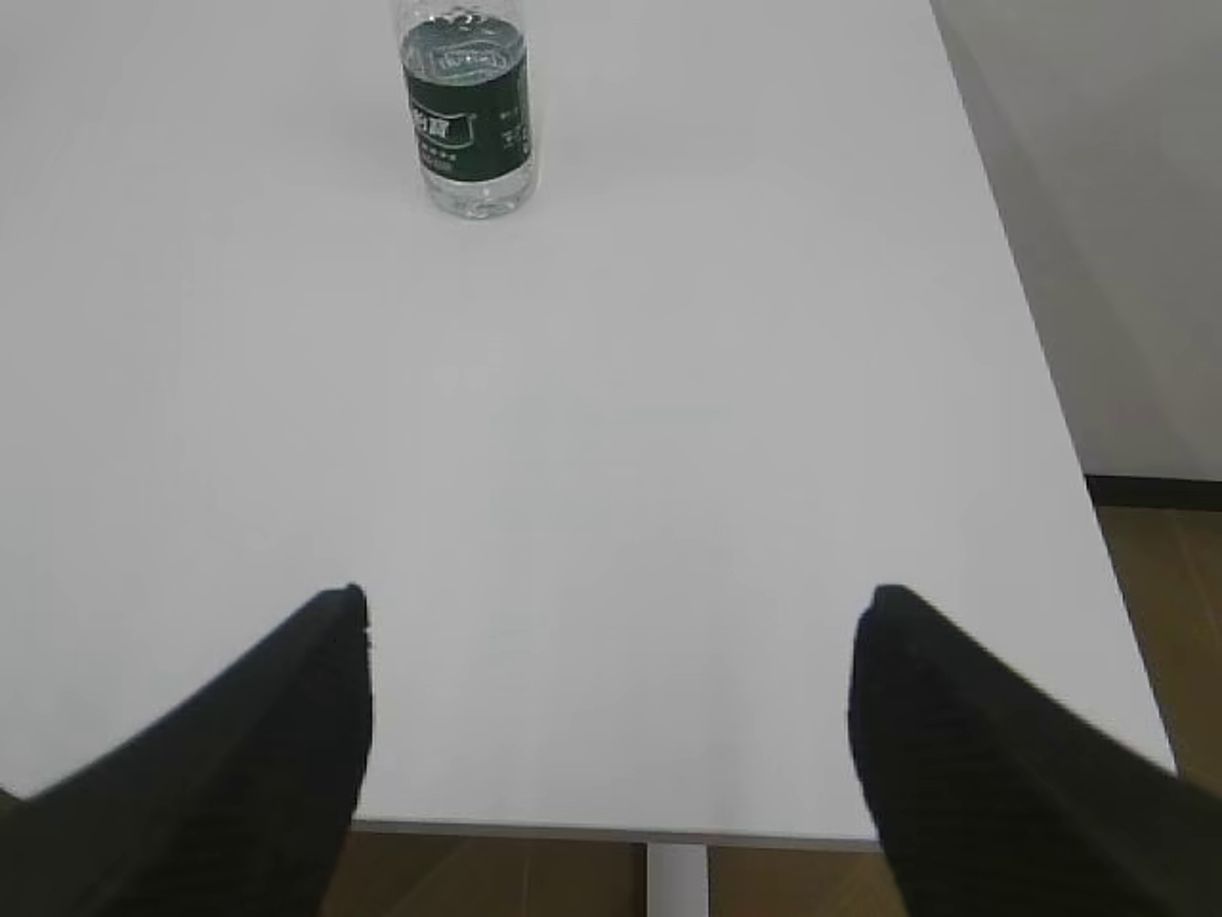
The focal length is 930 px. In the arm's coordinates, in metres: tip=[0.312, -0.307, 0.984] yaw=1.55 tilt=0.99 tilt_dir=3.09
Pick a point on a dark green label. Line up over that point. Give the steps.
Dark green label: at (472, 128)
Going straight down, the gripper lands at: (565, 862)
Error right in the image: about -0.048 m
Error up in the image: about 0.308 m
Image right, in the arm's axes = (cos(yaw), sin(yaw)) = (cos(1.55), sin(1.55)) = (0.021, 1.000)
Image up, in the arm's axes = (-sin(yaw), cos(yaw)) = (-1.000, 0.021)
Move = error right * image right + error up * image up = -0.048 * (0.021, 1.000) + 0.308 * (-1.000, 0.021) = (-0.309, -0.042) m
Target = tip + move = (0.312, -0.307) + (-0.309, -0.042) = (0.003, -0.349) m
Distance to move = sqrt((-0.309)^2 + (-0.042)^2) = 0.312 m
Lined up before the move (within 0.02 m)? 0.312 >= 0.02, so no
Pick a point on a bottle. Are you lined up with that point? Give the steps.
Bottle: at (464, 52)
Going straight down, the gripper lands at: (565, 862)
Error right in the image: about -0.050 m
Error up in the image: about 0.317 m
Image right, in the arm's axes = (cos(yaw), sin(yaw)) = (cos(1.55), sin(1.55)) = (0.021, 1.000)
Image up, in the arm's axes = (-sin(yaw), cos(yaw)) = (-1.000, 0.021)
Move = error right * image right + error up * image up = -0.050 * (0.021, 1.000) + 0.317 * (-1.000, 0.021) = (-0.318, -0.043) m
Target = tip + move = (0.312, -0.307) + (-0.318, -0.043) = (-0.006, -0.350) m
Distance to move = sqrt((-0.318)^2 + (-0.043)^2) = 0.321 m
Lined up (within 0.02 m)? 0.321 >= 0.02, so no
